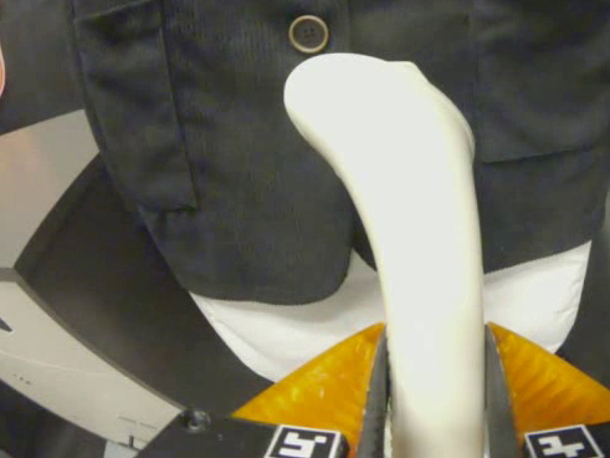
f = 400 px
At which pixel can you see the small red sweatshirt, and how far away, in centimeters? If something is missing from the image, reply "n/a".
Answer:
n/a
please estimate depth for the white garment steamer
Measure in centimeters. If something is missing from the image, reply "n/a".
Answer:
12.4
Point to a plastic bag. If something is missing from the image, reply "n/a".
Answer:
n/a
